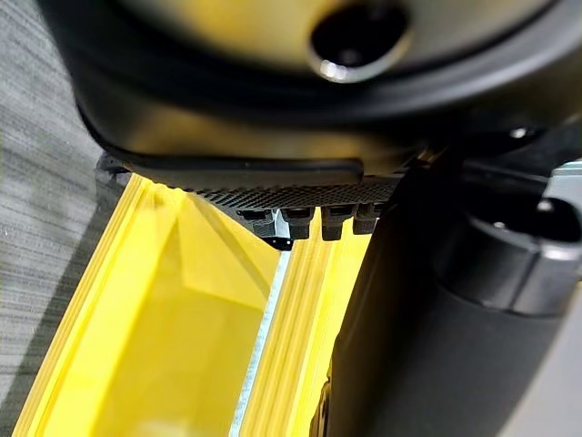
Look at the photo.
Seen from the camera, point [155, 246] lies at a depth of 53.8 centimeters.
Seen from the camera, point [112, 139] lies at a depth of 5.8 centimeters.
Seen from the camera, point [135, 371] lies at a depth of 53.4 centimeters.
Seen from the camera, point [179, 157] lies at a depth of 6.1 centimeters.
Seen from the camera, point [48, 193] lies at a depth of 54.6 centimeters.
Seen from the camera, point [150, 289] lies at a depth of 54.1 centimeters.
